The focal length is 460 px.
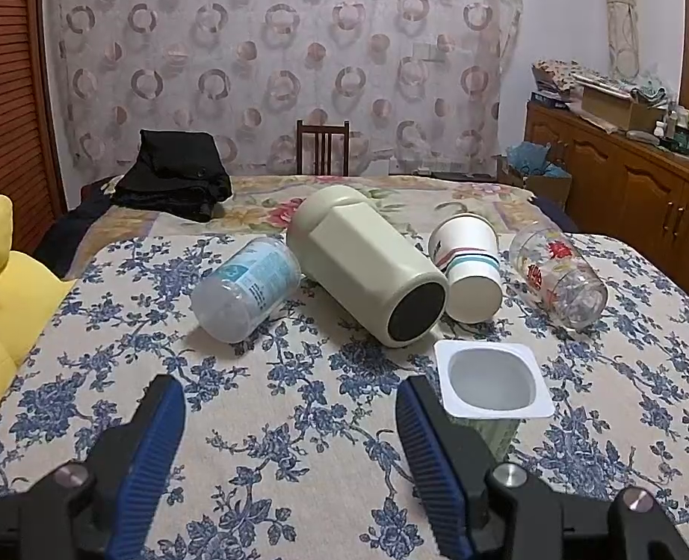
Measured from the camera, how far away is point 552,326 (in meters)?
0.383

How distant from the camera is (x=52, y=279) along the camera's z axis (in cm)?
61.5

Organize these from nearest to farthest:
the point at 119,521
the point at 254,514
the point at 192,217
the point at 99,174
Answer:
the point at 119,521 < the point at 254,514 < the point at 192,217 < the point at 99,174

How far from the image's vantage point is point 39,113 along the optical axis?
1.006 metres

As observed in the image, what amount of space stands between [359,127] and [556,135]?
96.2cm

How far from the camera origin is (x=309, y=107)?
6.637ft

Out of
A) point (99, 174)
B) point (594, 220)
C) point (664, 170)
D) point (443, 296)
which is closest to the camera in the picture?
point (443, 296)

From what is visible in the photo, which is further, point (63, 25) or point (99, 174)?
point (99, 174)

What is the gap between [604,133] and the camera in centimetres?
158.9

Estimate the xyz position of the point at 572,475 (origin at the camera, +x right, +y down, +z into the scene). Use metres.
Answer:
(0.145, 0.121, 0.244)

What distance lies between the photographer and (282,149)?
2.099 m

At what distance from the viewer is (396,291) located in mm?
313

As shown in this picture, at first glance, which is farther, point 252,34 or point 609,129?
point 252,34

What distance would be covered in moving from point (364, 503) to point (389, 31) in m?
2.095

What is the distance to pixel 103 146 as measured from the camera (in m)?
1.937

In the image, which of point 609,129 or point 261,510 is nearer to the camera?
point 261,510

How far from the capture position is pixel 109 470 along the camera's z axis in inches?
2.87

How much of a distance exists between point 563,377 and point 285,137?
1952 millimetres

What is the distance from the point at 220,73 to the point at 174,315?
1.836 meters

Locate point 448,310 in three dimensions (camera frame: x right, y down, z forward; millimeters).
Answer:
(87, 25, 375)

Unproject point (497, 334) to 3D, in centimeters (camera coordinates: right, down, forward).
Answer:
(13.0, 4.6, 37.2)

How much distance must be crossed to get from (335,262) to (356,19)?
1.896 metres

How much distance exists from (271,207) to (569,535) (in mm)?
1274
